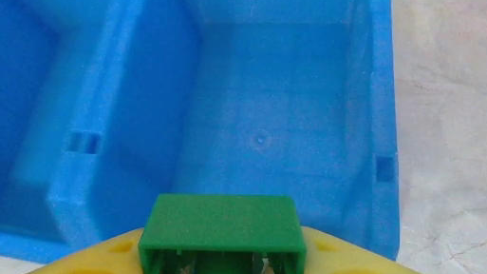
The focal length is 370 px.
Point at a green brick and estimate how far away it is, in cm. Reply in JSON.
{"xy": [208, 258], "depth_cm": 7.5}
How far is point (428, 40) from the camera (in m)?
0.297
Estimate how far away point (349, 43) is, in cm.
29.3
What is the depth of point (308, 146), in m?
0.279
